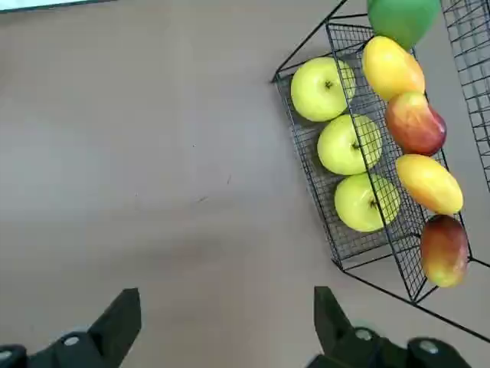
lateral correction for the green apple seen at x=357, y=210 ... Right
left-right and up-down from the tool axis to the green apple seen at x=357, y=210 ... Right by 206 millimeters / down by 33 millimeters
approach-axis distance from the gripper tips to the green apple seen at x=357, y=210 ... 369 millimeters
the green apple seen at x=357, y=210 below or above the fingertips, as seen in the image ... Above
